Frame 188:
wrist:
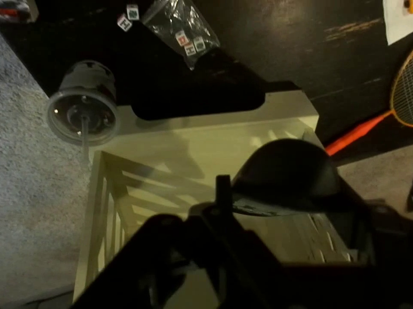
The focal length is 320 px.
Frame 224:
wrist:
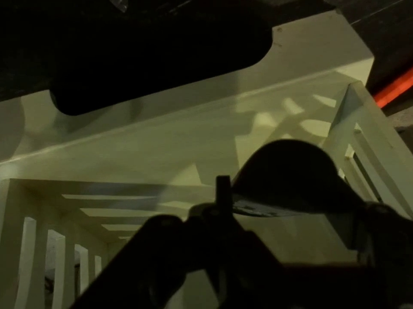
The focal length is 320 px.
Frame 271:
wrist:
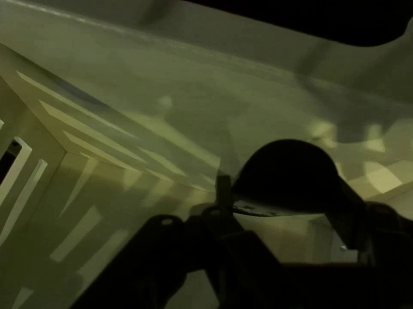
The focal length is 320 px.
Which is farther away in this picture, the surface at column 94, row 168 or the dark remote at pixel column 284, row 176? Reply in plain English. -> Farther: the surface at column 94, row 168
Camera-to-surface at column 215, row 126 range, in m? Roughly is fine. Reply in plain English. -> It's roughly 0.26 metres from the lens.
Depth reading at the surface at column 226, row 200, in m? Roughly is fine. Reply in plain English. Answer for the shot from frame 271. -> Somewhere near 0.14 metres.
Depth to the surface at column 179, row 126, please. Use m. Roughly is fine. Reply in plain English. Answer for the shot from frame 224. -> 0.33 metres, roughly.
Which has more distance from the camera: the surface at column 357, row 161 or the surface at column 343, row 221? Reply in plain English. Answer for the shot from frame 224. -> Looks like the surface at column 357, row 161.
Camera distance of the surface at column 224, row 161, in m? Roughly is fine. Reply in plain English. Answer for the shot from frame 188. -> Maybe 0.62 metres.
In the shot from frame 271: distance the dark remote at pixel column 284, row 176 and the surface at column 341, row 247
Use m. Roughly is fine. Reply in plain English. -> That's roughly 0.25 metres.
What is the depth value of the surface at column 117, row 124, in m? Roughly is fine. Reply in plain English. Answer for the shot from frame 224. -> 0.32 metres.
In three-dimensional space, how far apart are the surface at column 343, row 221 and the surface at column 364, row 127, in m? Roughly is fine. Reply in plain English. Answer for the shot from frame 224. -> Somewhere around 0.22 metres.
